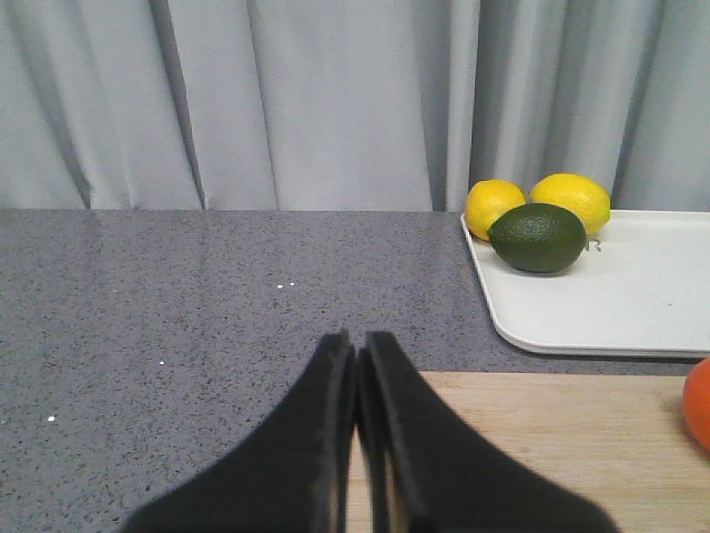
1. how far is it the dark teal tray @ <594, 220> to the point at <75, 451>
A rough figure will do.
I can't spot any dark teal tray.
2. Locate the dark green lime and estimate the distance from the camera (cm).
<538, 237>, 49 centimeters
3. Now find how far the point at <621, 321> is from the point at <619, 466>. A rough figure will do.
18 centimeters
